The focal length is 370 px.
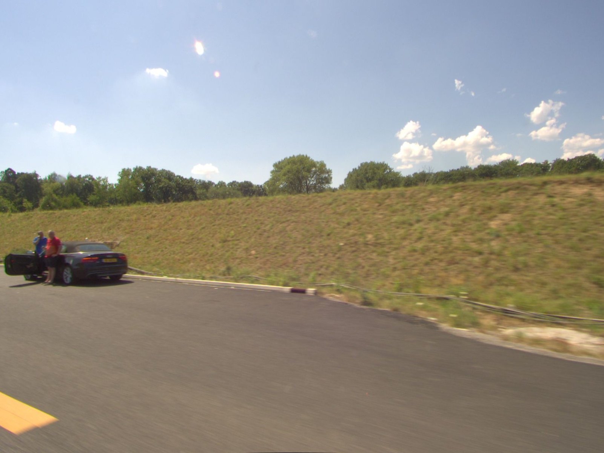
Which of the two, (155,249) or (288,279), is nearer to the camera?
(288,279)

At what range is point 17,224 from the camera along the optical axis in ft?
93.8

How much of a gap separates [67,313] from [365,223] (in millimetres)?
9243

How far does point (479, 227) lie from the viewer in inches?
426

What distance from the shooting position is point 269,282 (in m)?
11.2

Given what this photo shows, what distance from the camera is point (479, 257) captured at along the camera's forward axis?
9838mm

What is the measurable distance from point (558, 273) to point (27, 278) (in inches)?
663

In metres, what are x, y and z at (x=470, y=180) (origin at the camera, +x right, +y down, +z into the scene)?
(6.08, -1.61, 13.67)

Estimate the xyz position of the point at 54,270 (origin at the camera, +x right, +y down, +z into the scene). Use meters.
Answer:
(-8.26, 1.40, 12.07)

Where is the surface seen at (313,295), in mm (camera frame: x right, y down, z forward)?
(308, 1792, 10050)

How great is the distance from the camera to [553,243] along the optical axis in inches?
370

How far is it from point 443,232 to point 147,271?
11.1m

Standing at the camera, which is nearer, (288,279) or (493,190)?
(288,279)

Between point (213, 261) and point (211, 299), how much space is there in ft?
18.2

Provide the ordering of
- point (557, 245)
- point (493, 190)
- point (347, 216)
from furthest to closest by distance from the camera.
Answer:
point (347, 216)
point (493, 190)
point (557, 245)

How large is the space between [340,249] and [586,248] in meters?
6.38

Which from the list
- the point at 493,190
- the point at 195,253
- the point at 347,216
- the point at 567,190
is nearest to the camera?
the point at 567,190

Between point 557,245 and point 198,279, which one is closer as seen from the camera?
point 557,245

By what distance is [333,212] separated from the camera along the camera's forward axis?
48.0ft

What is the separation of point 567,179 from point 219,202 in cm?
1462

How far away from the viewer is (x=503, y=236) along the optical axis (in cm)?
1021

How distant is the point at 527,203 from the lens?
11.1m

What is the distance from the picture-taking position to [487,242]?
401 inches
